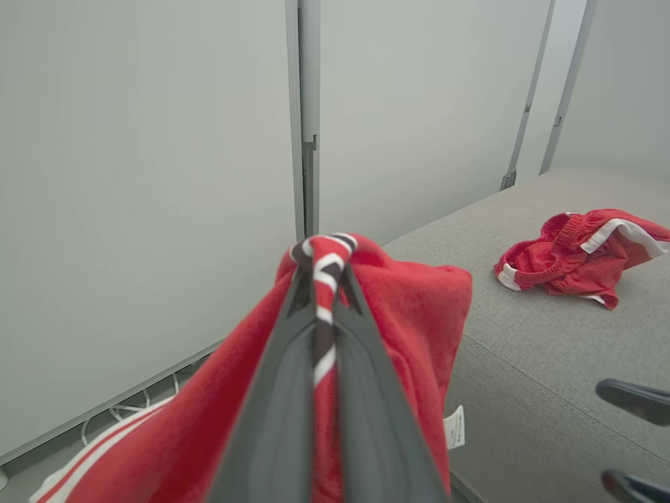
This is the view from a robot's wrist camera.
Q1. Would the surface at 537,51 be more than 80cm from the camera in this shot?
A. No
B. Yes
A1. B

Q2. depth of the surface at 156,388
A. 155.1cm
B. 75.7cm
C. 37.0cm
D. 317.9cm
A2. B

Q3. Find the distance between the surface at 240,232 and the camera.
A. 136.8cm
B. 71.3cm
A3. B

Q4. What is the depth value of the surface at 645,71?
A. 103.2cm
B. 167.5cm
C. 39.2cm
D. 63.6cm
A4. A

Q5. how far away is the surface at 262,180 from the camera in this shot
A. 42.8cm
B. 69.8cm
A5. B

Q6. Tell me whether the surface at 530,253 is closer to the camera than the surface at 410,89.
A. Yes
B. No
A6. A

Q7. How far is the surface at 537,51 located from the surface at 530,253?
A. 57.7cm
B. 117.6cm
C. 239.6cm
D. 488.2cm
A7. B

